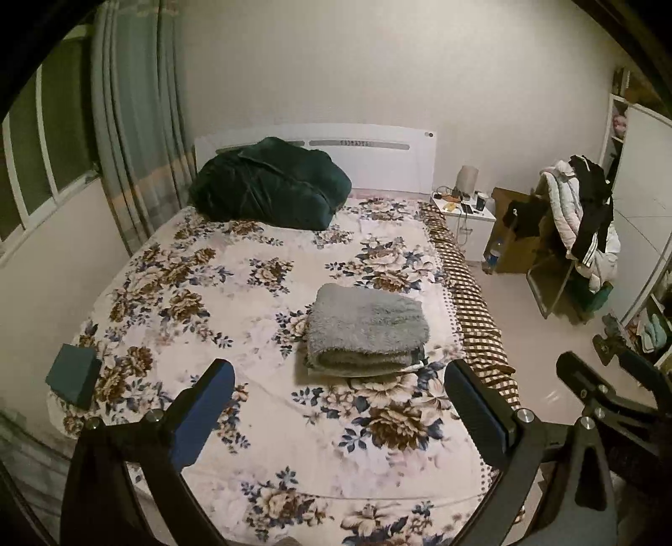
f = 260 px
<question>How far back from the lens is the spot at pixel (449, 358)?</question>
<answer>around 0.72 meters</answer>
<question>Quick one: depth of the spot at pixel (125, 258)?</question>
<answer>around 1.28 meters</answer>
<question>hey which is further back, the spot at pixel (445, 154) or the spot at pixel (258, 148)</question>
<answer>the spot at pixel (445, 154)</answer>
